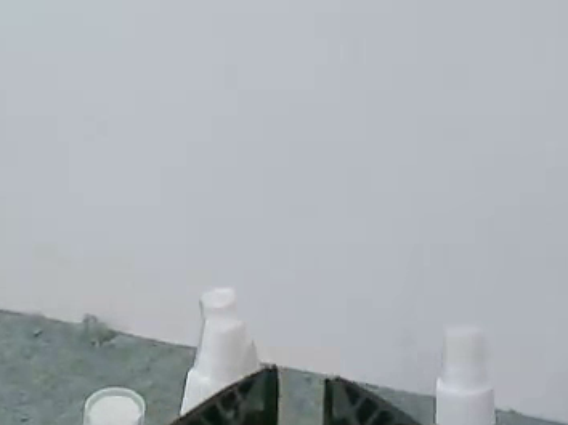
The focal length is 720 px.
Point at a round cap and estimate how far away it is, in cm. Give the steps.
Pixel: (466, 411)
Edge pixels: (438, 380), (488, 380)
Apparent size = 488 - 438 = 50 px
Real size: about 2.0 cm
Depth = focal length * real size / apparent size = 720 * 2.0 / 50 = 28.8 cm
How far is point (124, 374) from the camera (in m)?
0.54
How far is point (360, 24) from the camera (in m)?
0.45
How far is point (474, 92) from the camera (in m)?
0.44
